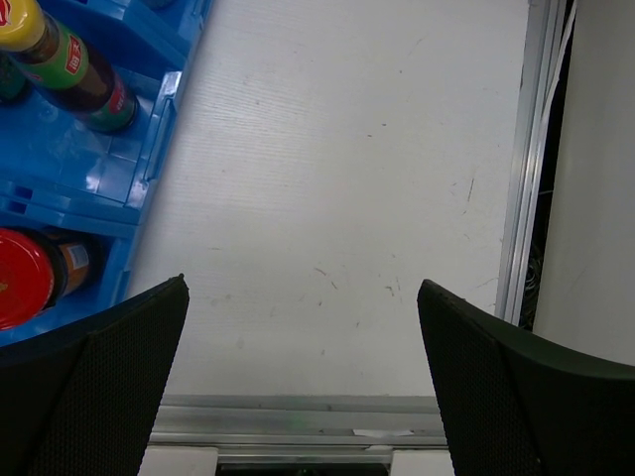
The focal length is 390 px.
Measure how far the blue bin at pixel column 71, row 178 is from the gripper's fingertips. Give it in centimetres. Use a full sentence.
Right now, the blue bin at pixel column 71, row 178 is 32.7 cm from the gripper tips.
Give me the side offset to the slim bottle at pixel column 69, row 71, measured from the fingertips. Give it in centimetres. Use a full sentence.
The lateral move that lines the hand up with the slim bottle at pixel column 69, row 71 is 15.2 cm left.
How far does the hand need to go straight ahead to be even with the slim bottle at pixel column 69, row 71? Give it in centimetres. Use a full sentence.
The fingertips would draw even with the slim bottle at pixel column 69, row 71 after a forward move of 15.6 cm.
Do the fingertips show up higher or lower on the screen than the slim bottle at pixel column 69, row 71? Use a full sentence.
The fingertips are lower in the camera image.
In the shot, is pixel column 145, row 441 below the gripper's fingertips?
Yes.
